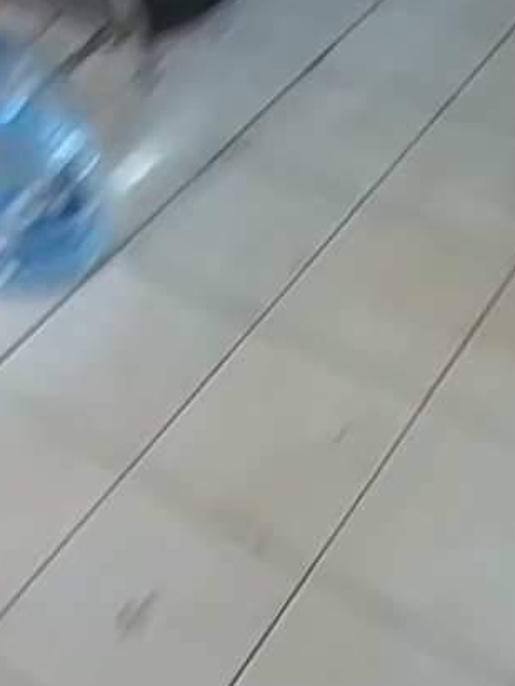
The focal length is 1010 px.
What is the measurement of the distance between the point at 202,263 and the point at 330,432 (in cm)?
36.4

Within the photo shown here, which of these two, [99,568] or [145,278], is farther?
[145,278]

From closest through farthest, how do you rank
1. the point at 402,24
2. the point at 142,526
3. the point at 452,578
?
the point at 452,578, the point at 142,526, the point at 402,24

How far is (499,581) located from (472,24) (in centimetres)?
103.8

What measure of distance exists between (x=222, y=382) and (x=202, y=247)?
0.813ft

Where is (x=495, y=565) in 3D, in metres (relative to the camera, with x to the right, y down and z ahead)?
(0.281, 0.260, 1.208)

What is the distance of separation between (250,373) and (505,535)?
1.398 feet

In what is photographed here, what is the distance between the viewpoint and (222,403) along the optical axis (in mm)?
1437

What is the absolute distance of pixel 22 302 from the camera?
5.137 feet

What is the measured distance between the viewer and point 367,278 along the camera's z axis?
1.518 m

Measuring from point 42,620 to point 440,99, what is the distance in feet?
3.349

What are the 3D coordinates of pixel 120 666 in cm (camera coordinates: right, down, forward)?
(-15.3, 36.5, 122.8)

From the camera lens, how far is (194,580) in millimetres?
1275

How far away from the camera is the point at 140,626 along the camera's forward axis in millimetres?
1251

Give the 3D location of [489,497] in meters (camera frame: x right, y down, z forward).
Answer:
(0.287, 0.190, 1.263)

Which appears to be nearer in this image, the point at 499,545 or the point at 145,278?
the point at 499,545

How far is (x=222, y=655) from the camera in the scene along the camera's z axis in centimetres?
122.0

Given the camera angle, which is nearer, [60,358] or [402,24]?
[60,358]

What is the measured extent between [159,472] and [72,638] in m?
0.231

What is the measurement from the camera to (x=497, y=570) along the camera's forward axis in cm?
120.5

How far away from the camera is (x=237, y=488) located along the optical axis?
1345 millimetres

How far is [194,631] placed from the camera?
1.239 m

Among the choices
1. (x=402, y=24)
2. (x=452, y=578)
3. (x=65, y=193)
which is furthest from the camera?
(x=402, y=24)
